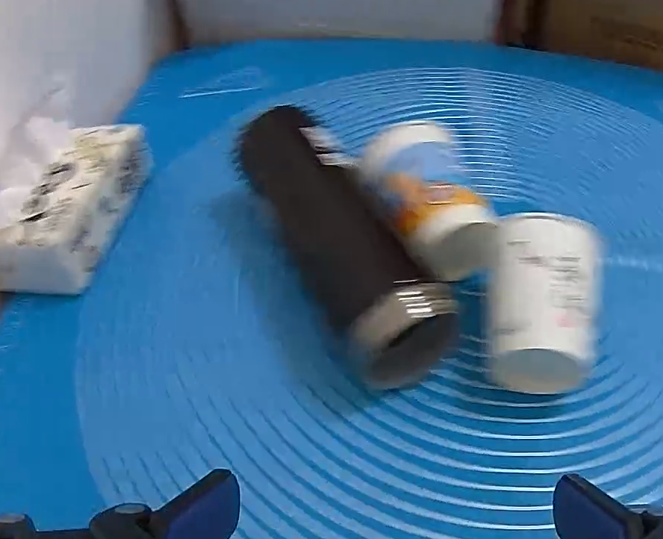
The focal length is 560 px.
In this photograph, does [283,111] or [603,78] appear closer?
[283,111]

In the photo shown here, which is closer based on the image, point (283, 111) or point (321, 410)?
point (321, 410)

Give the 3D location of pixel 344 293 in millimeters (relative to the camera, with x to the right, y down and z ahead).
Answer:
(6, 11, 267)

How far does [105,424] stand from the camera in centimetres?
28.6

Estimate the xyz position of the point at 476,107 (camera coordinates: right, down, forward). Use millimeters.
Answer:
(128, -151, 483)

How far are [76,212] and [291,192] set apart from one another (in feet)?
0.47

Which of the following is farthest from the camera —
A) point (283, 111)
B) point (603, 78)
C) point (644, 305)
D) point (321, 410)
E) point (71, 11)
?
point (603, 78)

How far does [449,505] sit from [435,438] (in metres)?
0.04

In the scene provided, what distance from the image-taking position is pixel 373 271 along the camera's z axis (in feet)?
0.87

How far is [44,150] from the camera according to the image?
0.35 metres

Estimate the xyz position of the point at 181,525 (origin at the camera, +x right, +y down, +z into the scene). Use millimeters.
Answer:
(-33, 52, 105)

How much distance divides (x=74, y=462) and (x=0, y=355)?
0.11m

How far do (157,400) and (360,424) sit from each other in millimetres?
114

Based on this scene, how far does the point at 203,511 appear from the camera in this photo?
115mm

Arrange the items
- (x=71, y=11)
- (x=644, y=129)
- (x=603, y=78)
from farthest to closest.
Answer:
(x=603, y=78)
(x=644, y=129)
(x=71, y=11)

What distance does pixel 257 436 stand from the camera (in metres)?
0.28

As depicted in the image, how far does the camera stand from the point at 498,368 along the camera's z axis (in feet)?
0.87

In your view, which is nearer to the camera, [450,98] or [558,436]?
[558,436]

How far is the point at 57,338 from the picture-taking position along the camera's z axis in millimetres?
332

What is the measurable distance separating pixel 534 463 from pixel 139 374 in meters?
0.22

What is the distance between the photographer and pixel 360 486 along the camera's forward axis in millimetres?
253

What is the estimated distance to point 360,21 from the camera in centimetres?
58.0

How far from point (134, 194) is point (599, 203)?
1.162ft
